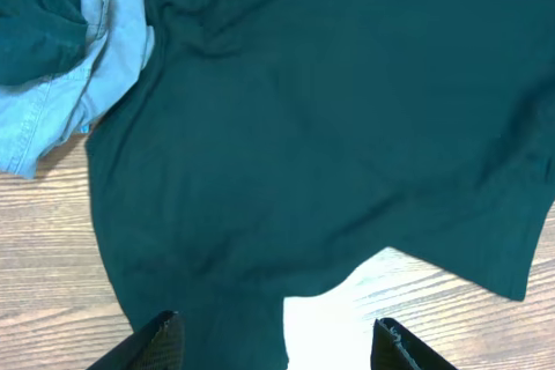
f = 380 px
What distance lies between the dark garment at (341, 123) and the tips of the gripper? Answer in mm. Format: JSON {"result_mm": 412}
